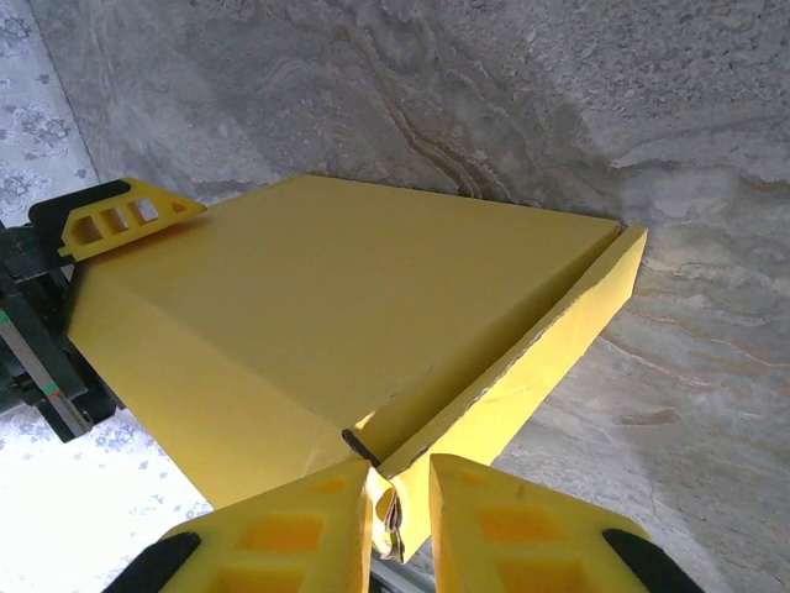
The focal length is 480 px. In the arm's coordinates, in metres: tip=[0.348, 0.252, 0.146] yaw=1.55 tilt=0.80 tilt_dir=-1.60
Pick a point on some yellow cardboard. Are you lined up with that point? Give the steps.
Yellow cardboard: pixel (319, 308)
Going straight down, the gripper lands at: (451, 441)
Gap right in the picture: about -0.056 m
Gap up in the picture: about 0.010 m
Picture right, in the arm's axes = (cos(yaw), sin(yaw)) = (cos(1.55), sin(1.55)) = (0.021, 1.000)
Picture up, in the arm's axes = (-sin(yaw), cos(yaw)) = (-1.000, 0.021)
Move = gap right * picture right + gap up * picture up = -0.056 * (0.021, 1.000) + 0.010 * (-1.000, 0.021) = (-0.011, -0.056) m
Goal = tip + move = (0.348, 0.252) + (-0.011, -0.056) = (0.337, 0.196) m
Distance to move = sqrt((-0.011)^2 + (-0.056)^2) = 0.057 m
Lined up (within 0.02 m)? 0.057 >= 0.02, so no
